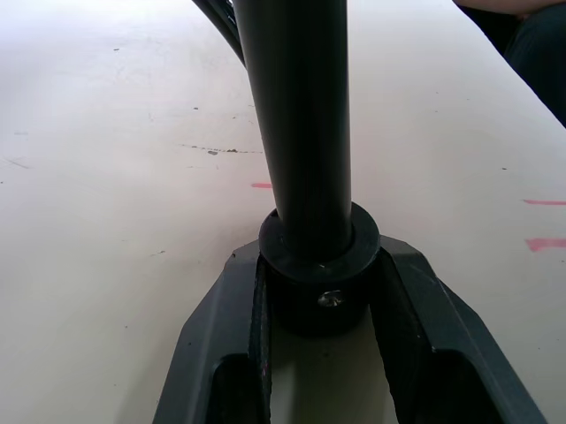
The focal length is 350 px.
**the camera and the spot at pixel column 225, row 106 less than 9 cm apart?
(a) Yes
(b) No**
(b)

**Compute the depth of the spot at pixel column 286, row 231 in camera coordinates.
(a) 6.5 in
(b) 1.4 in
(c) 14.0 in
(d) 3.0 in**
(d)

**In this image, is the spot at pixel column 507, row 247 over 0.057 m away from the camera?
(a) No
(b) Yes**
(b)

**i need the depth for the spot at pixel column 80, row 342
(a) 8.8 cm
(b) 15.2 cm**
(a)

